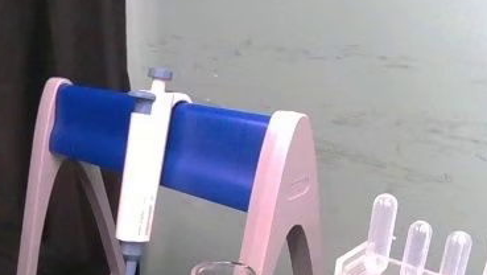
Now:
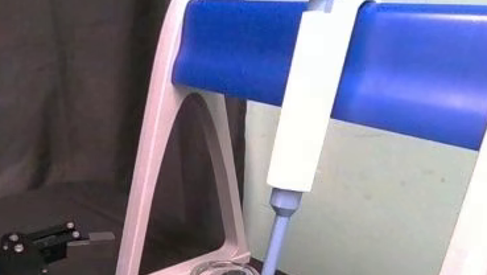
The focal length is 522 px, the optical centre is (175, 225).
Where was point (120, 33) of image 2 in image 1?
[16, 90]
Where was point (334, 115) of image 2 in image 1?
[162, 184]
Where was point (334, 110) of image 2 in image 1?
[162, 180]
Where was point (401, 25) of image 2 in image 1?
[200, 122]
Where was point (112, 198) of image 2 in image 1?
[15, 239]
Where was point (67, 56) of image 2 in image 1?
out of view
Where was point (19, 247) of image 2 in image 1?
out of view
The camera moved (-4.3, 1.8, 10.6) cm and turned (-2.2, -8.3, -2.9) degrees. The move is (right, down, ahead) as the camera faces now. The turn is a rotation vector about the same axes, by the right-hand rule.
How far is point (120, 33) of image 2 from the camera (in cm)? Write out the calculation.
Match in image 1: (16, 90)
Lens distortion: small
With the camera's turn undone = (16, 90) rotated by (2.2, 8.3, 2.9) degrees = (102, 67)
Parallax in y = 67 - 33 = 34 px
Pixels from centre = 67 - 225 = -158 px
Depth = (focal length * move down - pixels from centre * move ahead) / parallax = (522 * 1.8 - (-158) * 10.6) / 34 = (939.6 - (-1674.8)) / 34 = 2614.4 / 34 = 76.9 cm
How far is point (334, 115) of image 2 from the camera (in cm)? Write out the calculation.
Match in image 1: (162, 184)
Lens distortion: small
With the camera's turn undone = (162, 184) rotated by (2.2, 8.3, 2.9) degrees = (241, 165)
Parallax in x = 241 - 334 = -93 px
Pixels from centre = 241 - 175 = 66 px
Depth = (focal length * move right - pixels from centre * move ahead) / parallax = (522 * (-4.3) - 66 * 10.6) / (-93) = (-2244.6 - 699.6) / (-93) = -2944.2 / (-93) = 31.7 cm
